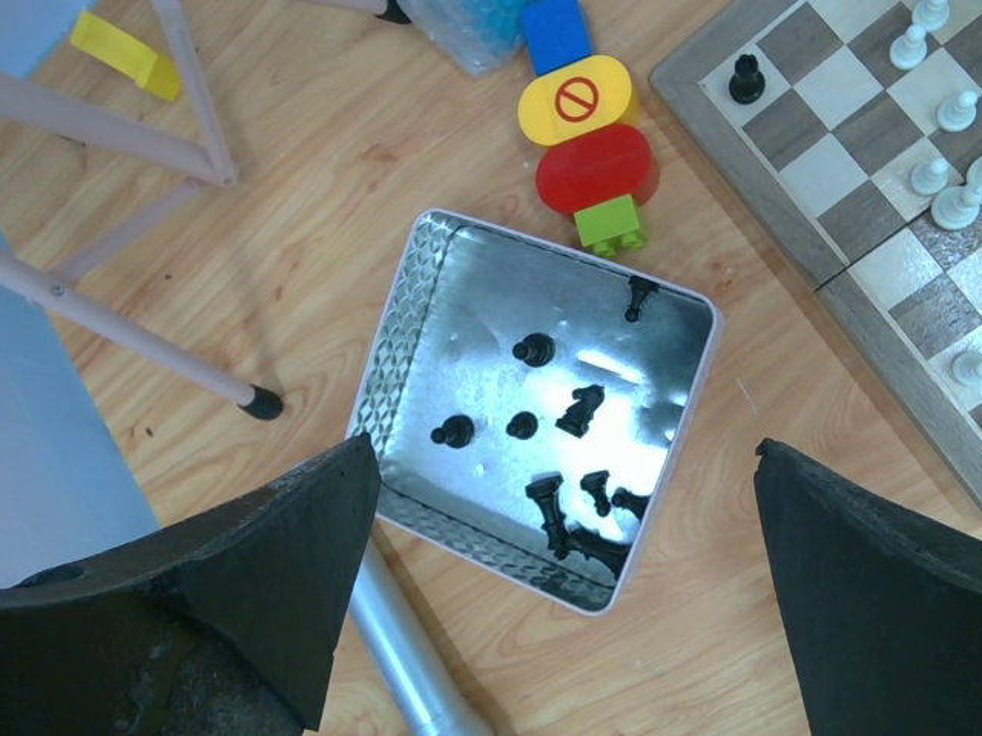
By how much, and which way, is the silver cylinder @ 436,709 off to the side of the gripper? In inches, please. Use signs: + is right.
-3.0
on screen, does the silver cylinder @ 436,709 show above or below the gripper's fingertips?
Below
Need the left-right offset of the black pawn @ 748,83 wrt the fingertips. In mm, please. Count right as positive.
86
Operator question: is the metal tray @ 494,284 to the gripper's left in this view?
Yes
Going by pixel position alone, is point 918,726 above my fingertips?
No
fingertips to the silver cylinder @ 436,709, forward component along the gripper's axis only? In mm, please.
7
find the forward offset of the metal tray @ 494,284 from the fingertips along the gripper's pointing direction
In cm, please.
20.9
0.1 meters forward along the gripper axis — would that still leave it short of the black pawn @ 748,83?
Yes
